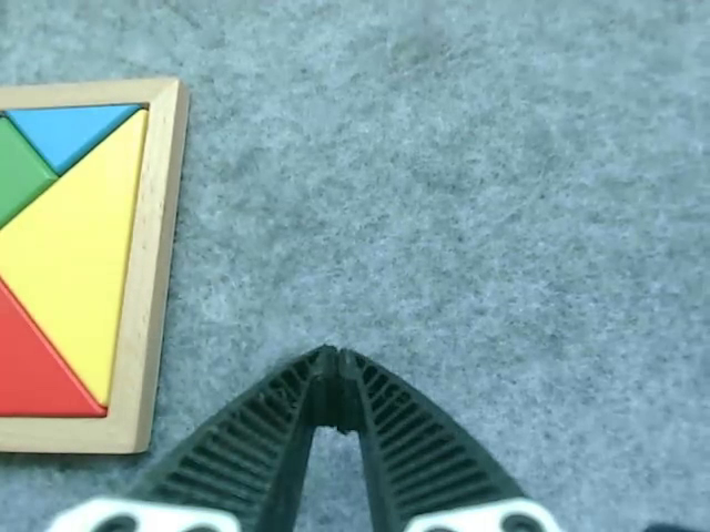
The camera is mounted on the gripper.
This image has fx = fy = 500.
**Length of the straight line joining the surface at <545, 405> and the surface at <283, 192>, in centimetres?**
About 10.0 cm.

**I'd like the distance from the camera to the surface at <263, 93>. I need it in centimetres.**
About 17.1 cm.

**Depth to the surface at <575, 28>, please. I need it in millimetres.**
About 166 mm.

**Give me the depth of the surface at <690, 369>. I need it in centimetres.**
About 13.5 cm.

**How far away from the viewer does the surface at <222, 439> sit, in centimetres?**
About 9.1 cm.

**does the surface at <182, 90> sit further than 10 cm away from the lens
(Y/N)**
Y.

